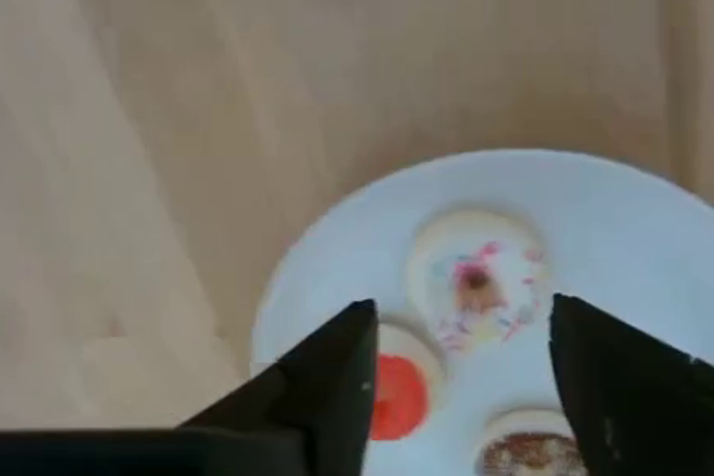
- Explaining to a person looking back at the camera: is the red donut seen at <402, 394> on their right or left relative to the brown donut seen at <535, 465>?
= right
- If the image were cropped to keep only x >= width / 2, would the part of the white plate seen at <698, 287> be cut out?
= no
